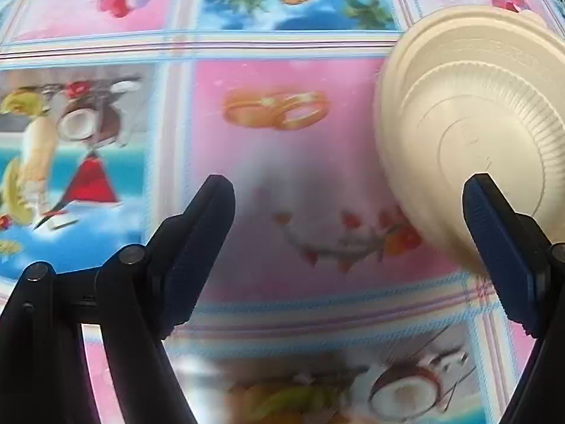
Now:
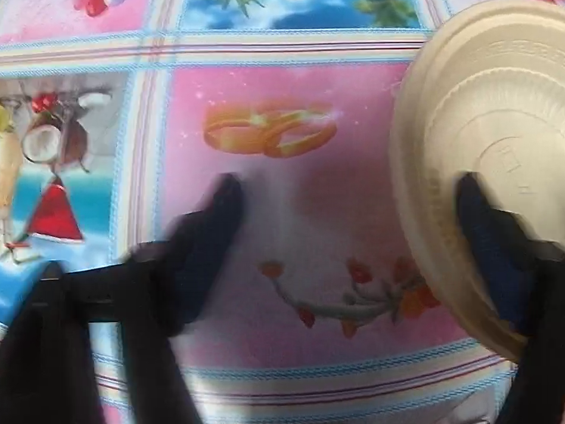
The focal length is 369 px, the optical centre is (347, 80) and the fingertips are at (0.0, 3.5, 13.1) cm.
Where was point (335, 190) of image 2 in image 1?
[331, 156]
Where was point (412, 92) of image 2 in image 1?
[389, 80]
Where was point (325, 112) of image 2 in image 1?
[320, 96]
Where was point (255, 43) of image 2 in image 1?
[262, 41]
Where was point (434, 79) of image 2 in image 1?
[405, 69]
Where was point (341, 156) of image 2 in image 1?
[334, 130]
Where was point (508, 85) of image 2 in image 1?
[468, 75]
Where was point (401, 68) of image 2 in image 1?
[380, 61]
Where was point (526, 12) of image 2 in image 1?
[484, 16]
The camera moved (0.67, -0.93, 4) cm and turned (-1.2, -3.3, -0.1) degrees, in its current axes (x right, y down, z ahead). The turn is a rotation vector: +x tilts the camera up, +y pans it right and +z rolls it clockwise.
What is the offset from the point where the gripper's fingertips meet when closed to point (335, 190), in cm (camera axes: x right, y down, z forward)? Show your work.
Match in image 1: (331, 156)
Lens distortion: small
With the camera's turn undone = (331, 156) rotated by (1.2, 3.3, 0.1) degrees = (352, 148)
Disparity in y = 148 - 190 = -42 px
Pixels from centre = 148 - 80 = 68 px
Depth = (focal length · move down - pixels from centre · move ahead) / disparity = (369 · (-0.93) - 68 · 4) / (-42) = (-343.17 - 272) / (-42) = -615.17 / (-42) = 14.6 cm
Right of the camera = (x - centre x) · depth / focal length = (335 - 347) · 14.6 / 369 = -0.5 cm
Down from the camera = (y - centre y) · depth / focal length = (190 - 80) · 14.6 / 369 = 4.4 cm
From the fingertips = (right, down, depth) - fingertips = (-0.5, 4.4, 14.6) - (0.0, 3.5, 13.1) = (-0.5, 0.9, 1.5) cm
If I closed now, would that point be between the fingertips? maybe
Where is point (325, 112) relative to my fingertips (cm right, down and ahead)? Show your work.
Match in image 1: (320, 96)
Lens distortion: small
With the camera's turn undone = (320, 96) rotated by (1.2, 3.3, 0.1) degrees = (341, 88)
Disparity in y = 88 - 112 = -24 px
Pixels from centre = 88 - 80 = 8 px
Depth = (focal length · move down - pixels from centre · move ahead) / disparity = (369 · (-0.93) - 8 · 4) / (-24) = (-343.17 - 32) / (-24) = -375.17 / (-24) = 15.6 cm
Right of the camera = (x - centre x) · depth / focal length = (325 - 347) · 15.6 / 369 = -0.9 cm
Down from the camera = (y - centre y) · depth / focal length = (112 - 80) · 15.6 / 369 = 1.4 cm
From the fingertips = (right, down, depth) - fingertips = (-0.9, 1.4, 15.6) - (0.0, 3.5, 13.1) = (-0.9, -2.1, 2.5) cm
If I closed now, would that point be between the fingertips? no
